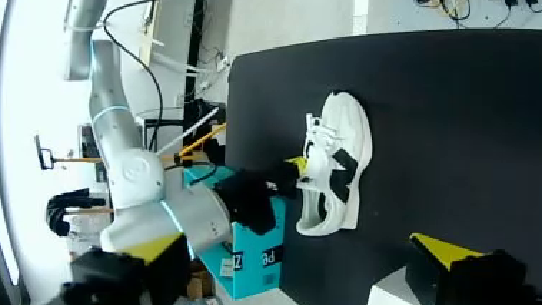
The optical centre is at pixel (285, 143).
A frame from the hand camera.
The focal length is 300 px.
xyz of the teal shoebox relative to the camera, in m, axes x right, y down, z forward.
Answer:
-0.129, 0.349, 0.737
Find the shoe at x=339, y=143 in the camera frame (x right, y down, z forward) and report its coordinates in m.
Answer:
0.085, 0.019, 0.558
